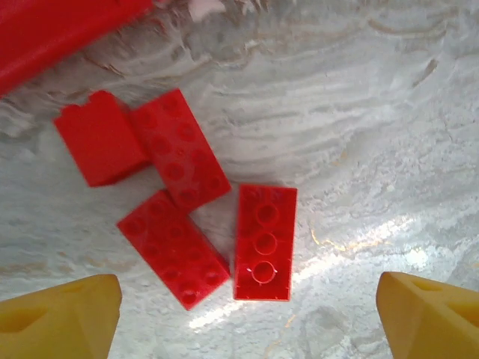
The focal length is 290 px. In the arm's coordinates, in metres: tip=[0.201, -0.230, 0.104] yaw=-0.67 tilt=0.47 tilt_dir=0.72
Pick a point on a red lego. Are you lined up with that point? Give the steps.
Red lego: pixel (266, 211)
Where the gripper would land: (235, 244)
Error right in the image ~ 0.017 m
Error up in the image ~ 0.019 m
Image right, in the arm's axes = (cos(yaw), sin(yaw)) = (cos(-0.67), sin(-0.67)) = (0.784, -0.621)
Image up, in the arm's axes = (-sin(yaw), cos(yaw)) = (0.621, 0.784)
Move = error right * image right + error up * image up = 0.017 * (0.784, -0.621) + 0.019 * (0.621, 0.784) = (0.025, 0.004) m
Target = tip + move = (0.201, -0.230) + (0.025, 0.004) = (0.226, -0.226) m
Distance to move = sqrt(0.025**2 + 0.004**2) = 0.025 m
Lined up (within 0.02 m)? 0.025 >= 0.02, so no
